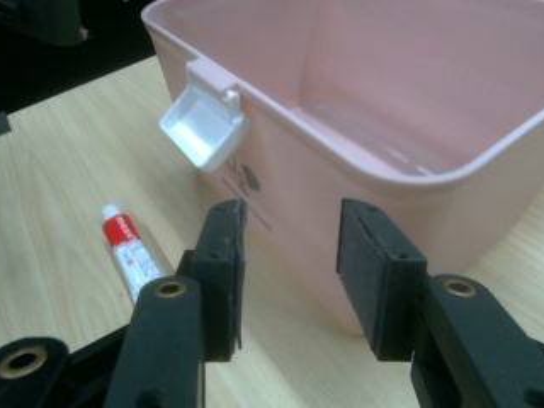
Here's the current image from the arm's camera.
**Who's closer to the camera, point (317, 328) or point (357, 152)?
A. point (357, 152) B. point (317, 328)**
B

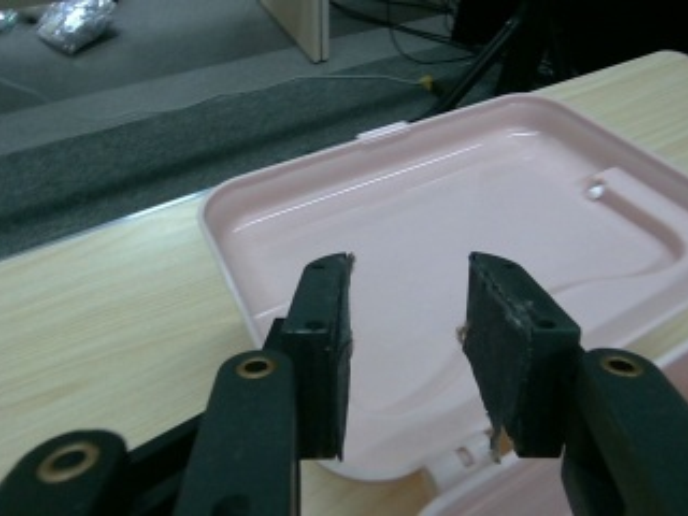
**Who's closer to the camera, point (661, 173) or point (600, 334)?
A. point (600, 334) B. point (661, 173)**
A

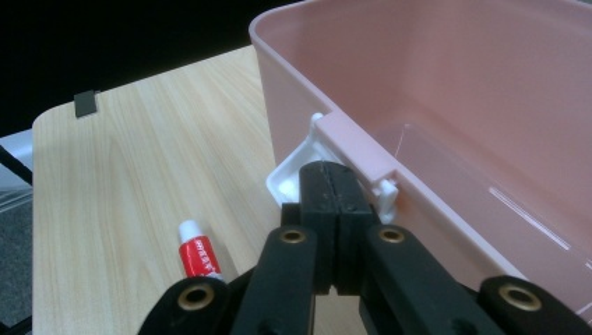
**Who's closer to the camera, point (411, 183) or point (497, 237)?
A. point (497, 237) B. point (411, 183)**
B

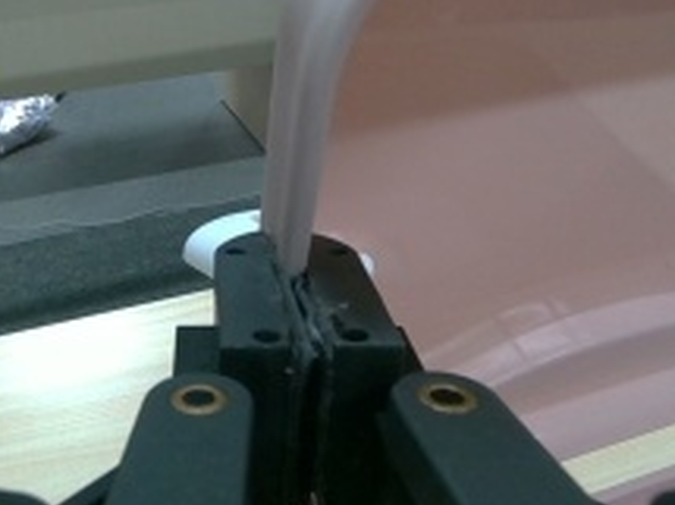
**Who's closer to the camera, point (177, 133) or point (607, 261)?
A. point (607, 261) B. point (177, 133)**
A

